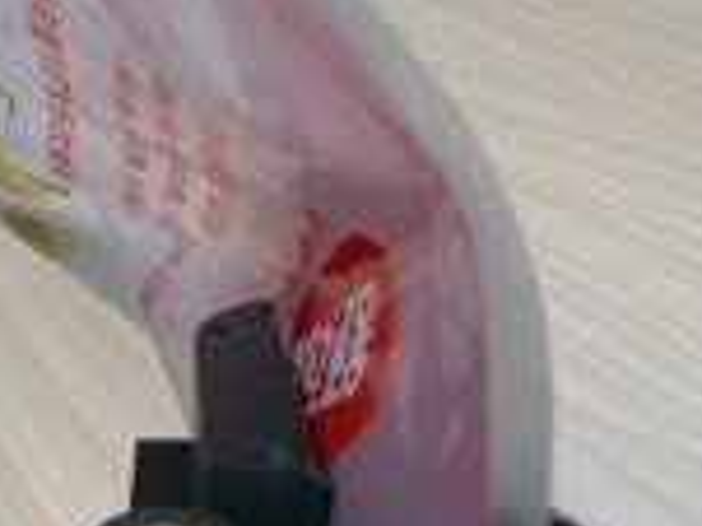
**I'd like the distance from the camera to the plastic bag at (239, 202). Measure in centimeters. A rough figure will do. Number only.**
13

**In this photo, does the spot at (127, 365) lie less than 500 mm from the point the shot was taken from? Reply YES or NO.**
YES.

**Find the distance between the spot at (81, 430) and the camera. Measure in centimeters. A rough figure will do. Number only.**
33

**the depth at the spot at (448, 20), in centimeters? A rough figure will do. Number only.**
51

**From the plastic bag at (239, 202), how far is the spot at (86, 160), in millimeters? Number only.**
41

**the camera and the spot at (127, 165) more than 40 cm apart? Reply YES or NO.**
NO.

